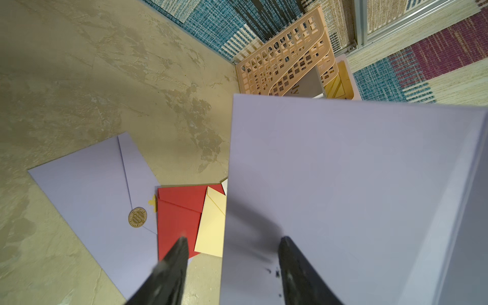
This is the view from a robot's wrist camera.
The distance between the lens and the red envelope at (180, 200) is 11.6 in.
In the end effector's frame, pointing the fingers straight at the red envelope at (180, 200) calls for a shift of 3.7 in to the left and 4.7 in down.
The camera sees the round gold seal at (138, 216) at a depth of 9.4 in.
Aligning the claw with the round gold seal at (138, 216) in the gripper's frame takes 5.4 in to the left and 4.0 in down.
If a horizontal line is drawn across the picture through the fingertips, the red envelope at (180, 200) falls above it.
